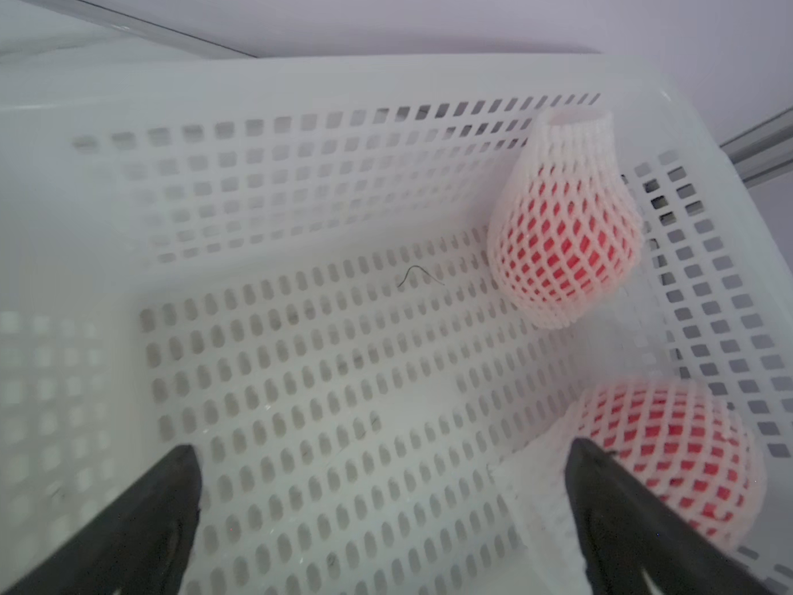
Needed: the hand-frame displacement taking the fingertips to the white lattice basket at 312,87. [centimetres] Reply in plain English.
Travel 2.7 centimeters left, 7.2 centimeters up and 9.5 centimeters forward.

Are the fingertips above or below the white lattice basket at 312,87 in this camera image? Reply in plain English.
The fingertips appear below the white lattice basket at 312,87 in the camera image.

